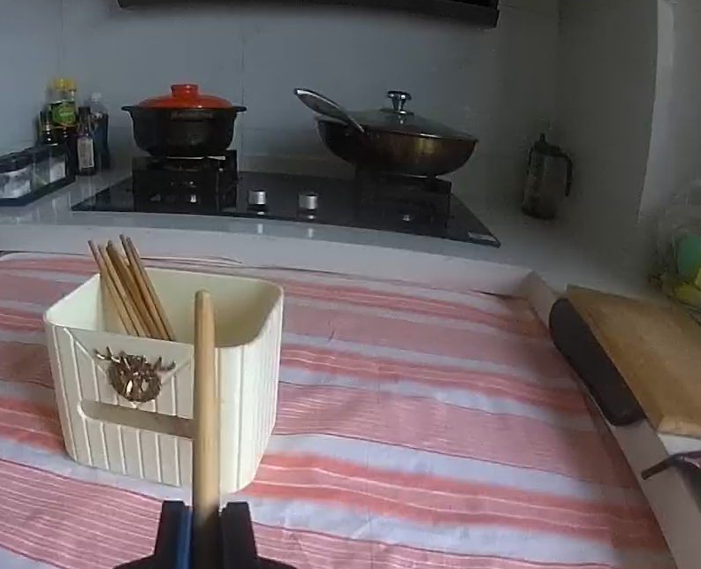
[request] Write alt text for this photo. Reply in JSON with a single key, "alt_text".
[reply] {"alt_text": "A gripper holding a wooden stick near a cream container of sticks on a striped cloth, with a stove behind"}
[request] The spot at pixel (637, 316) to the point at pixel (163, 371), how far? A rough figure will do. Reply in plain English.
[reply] I'd say 59 centimeters.
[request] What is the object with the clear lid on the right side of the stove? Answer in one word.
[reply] Wok
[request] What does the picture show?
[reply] A gripper holds a wooden stick in front of a cream-colored container of similar sticks on a red and white striped cloth, with two covered pans on a stove in the background.
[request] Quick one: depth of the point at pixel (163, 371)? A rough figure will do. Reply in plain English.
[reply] 33 centimeters or so.
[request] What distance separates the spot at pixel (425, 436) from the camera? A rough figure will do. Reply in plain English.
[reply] Somewhere near 47 centimeters.
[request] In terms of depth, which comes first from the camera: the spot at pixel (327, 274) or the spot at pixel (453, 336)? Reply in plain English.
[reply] The spot at pixel (453, 336) is closer to the camera.
